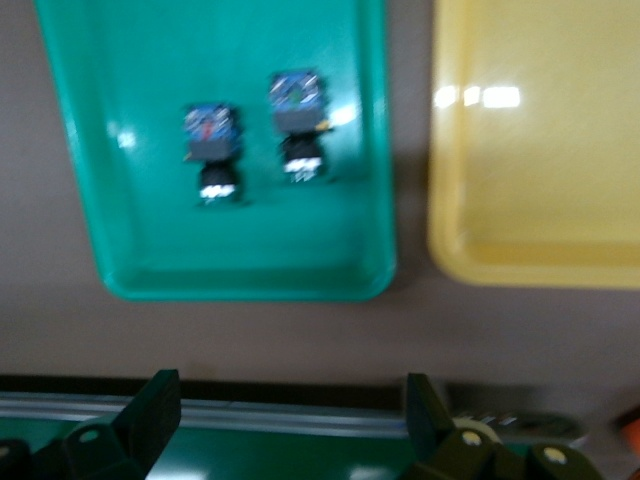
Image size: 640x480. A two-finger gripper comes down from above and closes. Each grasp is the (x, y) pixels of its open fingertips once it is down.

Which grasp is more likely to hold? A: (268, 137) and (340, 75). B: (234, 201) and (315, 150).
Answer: A

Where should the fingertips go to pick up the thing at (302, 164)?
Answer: [[267, 132], [343, 123]]

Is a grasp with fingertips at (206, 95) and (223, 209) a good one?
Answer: Yes

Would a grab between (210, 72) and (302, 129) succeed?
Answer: No

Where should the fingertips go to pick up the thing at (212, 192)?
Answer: [[183, 167], [261, 131]]

